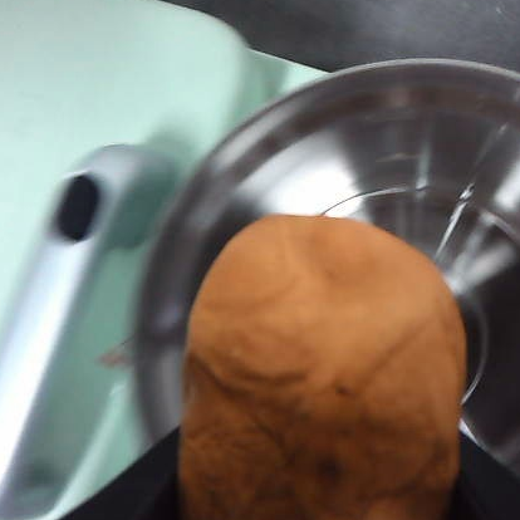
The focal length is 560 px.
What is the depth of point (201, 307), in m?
0.087
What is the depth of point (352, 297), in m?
0.082
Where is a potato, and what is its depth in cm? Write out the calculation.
Position in the image: (320, 406)
Edges: (184, 402), (460, 412)
Size in pixels = √((460 - 184)² + (412 - 402)²) = 276 px
Physical size ≈ 4.2 cm
Distance = focal length × physical size / size in pixels = 560 × 4.2 / 276 = 8.5 cm
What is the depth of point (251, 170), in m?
0.176
